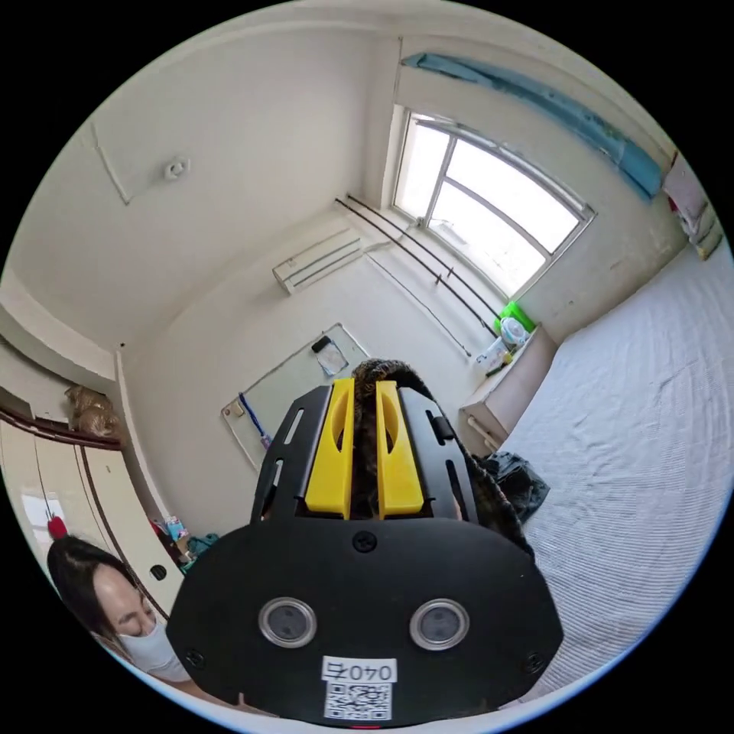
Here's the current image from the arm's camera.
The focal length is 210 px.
Of the spot at pixel (204, 337) and the spot at pixel (227, 453), the one sitting further away is the spot at pixel (204, 337).
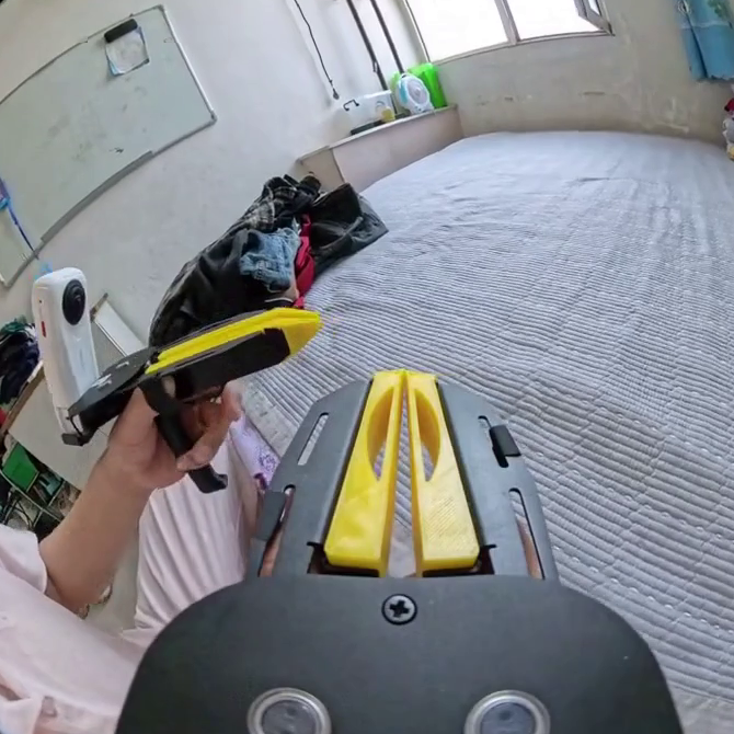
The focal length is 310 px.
Of the spot at pixel (612, 503) and the spot at pixel (352, 99), the one sitting further away is the spot at pixel (352, 99).
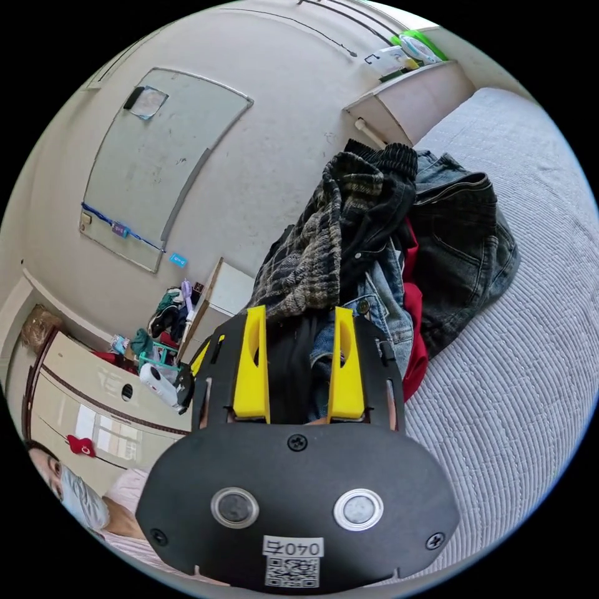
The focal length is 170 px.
Of the spot at pixel (175, 301) and the spot at pixel (176, 175), the one sitting further away is the spot at pixel (175, 301).
